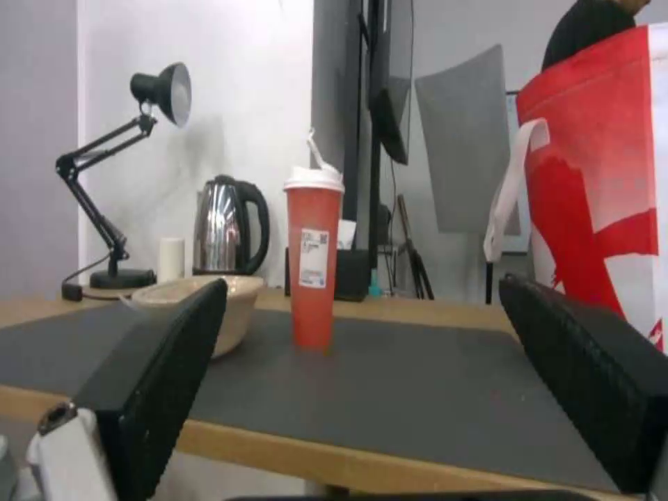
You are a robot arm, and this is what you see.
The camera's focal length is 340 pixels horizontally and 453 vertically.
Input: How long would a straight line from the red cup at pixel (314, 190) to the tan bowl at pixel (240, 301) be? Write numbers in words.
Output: Fifteen centimetres.
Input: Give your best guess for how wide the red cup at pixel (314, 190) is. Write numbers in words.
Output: Seven centimetres.
